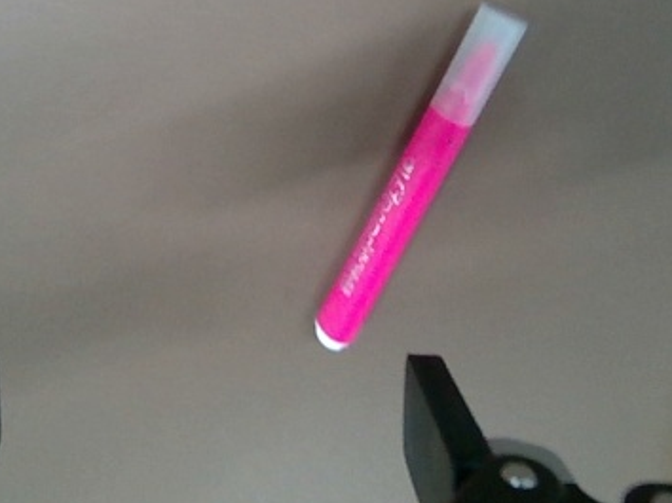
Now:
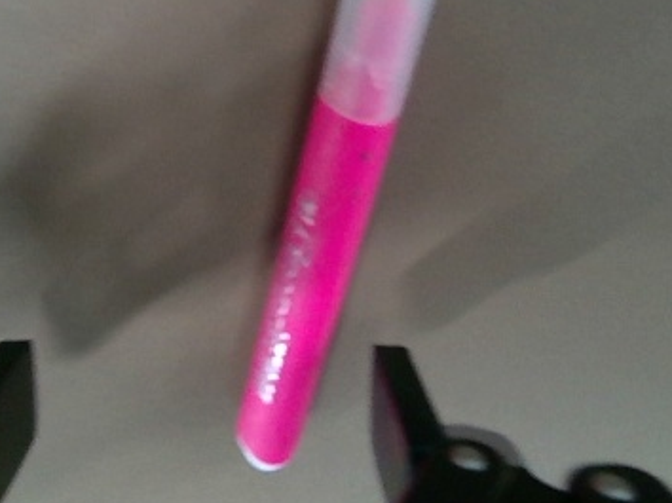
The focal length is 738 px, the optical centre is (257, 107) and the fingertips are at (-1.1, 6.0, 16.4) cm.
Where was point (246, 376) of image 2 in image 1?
[337, 275]
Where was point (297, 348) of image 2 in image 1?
[375, 261]
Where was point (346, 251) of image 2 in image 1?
[424, 198]
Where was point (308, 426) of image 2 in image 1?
[367, 321]
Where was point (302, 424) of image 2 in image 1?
[364, 318]
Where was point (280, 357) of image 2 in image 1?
[363, 265]
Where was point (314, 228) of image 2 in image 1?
[408, 181]
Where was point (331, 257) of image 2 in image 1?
[414, 201]
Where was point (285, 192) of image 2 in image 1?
[397, 155]
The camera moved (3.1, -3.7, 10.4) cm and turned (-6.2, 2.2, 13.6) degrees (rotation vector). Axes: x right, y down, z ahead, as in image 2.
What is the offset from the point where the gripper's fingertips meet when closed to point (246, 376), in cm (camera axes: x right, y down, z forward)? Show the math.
Same point in image 1: (337, 275)
Lens distortion: small
Corrected for the turn = (337, 275) rotated by (6.2, -2.2, -13.6) degrees = (335, 173)
Disparity in y = 173 - 376 = -203 px
Pixels from centre = 173 - 107 = 66 px
Depth = (focal length * move down - pixels from centre * move ahead) / disparity = (738 * (-3.7) - 66 * 10.4) / (-203) = (-2730.6 - 686.4) / (-203) = -3417 / (-203) = 16.8 cm
Right of the camera = (x - centre x) * depth / focal length = (246 - 257) * 16.8 / 738 = -0.3 cm
Down from the camera = (y - centre y) * depth / focal length = (376 - 107) * 16.8 / 738 = 6.1 cm
Offset = (right, down, depth) - fingertips = (-0.3, 6.1, 16.8) - (-1.1, 6.0, 16.4) = (0.8, 0.1, 0.4) cm
Is that point where the fingertips would close? yes
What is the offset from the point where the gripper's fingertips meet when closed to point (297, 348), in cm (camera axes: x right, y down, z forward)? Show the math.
Same point in image 1: (375, 261)
Lens distortion: small
Corrected for the turn = (375, 261) rotated by (6.2, -2.2, -13.6) degrees = (368, 151)
Disparity in y = 151 - 348 = -197 px
Pixels from centre = 151 - 107 = 44 px
Depth = (focal length * move down - pixels from centre * move ahead) / disparity = (738 * (-3.7) - 44 * 10.4) / (-197) = (-2730.6 - 457.6) / (-197) = -3188.2 / (-197) = 16.2 cm
Right of the camera = (x - centre x) * depth / focal length = (297 - 257) * 16.2 / 738 = 0.9 cm
Down from the camera = (y - centre y) * depth / focal length = (348 - 107) * 16.2 / 738 = 5.3 cm
Offset = (right, down, depth) - fingertips = (0.9, 5.3, 16.2) - (-1.1, 6.0, 16.4) = (2.0, -0.7, -0.2) cm
Is that point where the fingertips would close? yes
